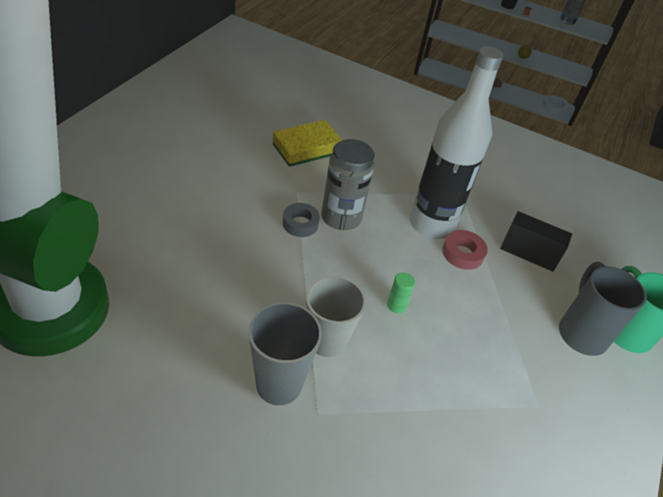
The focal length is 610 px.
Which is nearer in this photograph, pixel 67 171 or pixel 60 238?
pixel 60 238

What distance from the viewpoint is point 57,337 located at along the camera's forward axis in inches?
28.36

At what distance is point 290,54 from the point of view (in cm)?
128.1

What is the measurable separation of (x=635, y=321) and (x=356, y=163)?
0.43 metres

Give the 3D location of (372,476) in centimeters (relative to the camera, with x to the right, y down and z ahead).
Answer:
(4.6, 25.7, 68.8)

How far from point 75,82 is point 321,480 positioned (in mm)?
765

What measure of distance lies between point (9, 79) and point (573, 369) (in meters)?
0.74

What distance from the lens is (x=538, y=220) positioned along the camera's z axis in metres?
0.93

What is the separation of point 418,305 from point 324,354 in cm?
16.6

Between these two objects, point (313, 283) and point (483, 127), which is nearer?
point (313, 283)

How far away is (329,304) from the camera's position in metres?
0.79

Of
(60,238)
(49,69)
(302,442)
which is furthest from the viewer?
(302,442)

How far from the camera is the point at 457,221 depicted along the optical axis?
0.95m

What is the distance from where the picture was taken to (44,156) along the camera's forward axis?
1.977ft

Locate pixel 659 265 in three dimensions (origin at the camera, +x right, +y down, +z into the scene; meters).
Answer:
(0.527, 0.027, 0.983)

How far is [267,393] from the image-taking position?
714mm

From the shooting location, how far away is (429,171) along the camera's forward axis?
887 millimetres
